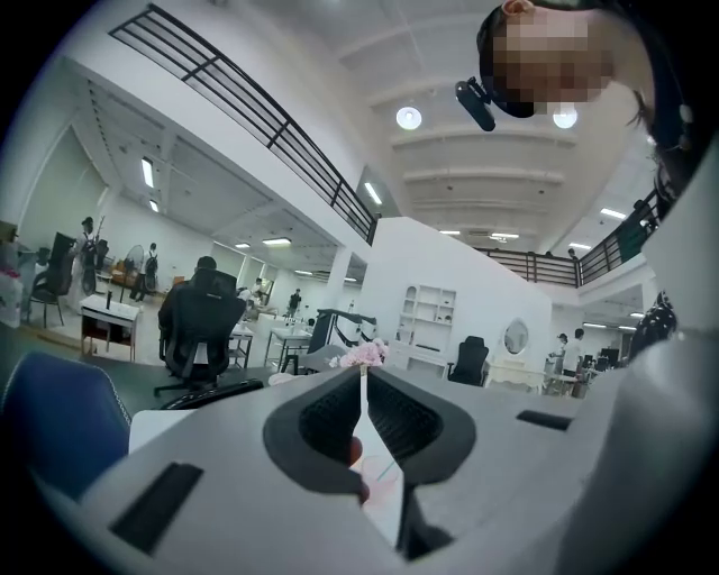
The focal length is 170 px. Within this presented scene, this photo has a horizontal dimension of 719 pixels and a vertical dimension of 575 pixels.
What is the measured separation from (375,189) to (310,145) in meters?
3.353

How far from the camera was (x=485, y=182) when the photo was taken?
4142mm

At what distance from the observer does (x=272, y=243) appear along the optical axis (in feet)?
12.036

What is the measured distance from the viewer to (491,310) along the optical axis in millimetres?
2503

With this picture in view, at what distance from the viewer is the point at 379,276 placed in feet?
11.964

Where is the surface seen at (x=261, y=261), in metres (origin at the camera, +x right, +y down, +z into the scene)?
(-3.588, -0.812, 5.421)

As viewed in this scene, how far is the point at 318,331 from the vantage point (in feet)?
8.001

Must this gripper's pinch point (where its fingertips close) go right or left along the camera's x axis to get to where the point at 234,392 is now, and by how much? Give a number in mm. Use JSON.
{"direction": "left", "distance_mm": 406}

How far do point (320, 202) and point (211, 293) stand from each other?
2.179 metres

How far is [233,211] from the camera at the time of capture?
2905 millimetres

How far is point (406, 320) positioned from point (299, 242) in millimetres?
3124

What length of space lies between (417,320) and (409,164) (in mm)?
4827

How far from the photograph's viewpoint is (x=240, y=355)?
6.145ft

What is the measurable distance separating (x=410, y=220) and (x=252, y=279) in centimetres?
535.4

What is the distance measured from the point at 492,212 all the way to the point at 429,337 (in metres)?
5.570

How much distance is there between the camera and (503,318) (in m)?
2.390

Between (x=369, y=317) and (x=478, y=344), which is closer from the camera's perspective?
(x=478, y=344)

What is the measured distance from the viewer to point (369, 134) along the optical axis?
10.651 ft

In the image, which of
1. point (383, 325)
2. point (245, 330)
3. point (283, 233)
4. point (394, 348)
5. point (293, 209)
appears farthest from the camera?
point (283, 233)

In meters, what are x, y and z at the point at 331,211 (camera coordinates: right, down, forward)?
(-0.532, -1.251, 2.759)

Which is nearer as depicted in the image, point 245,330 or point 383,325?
point 245,330

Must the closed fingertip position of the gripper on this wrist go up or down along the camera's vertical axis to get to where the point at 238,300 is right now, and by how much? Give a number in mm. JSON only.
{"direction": "down", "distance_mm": 58}

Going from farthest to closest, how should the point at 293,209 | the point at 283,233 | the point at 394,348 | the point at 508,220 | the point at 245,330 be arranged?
the point at 508,220
the point at 283,233
the point at 394,348
the point at 293,209
the point at 245,330

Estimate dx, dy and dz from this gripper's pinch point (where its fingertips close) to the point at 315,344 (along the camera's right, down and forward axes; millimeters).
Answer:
(-723, 852, 2293)

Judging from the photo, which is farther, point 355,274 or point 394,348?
point 355,274

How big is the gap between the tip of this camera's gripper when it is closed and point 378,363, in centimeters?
42.5

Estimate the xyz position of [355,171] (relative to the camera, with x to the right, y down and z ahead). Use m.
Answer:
(-0.167, -2.600, 3.466)
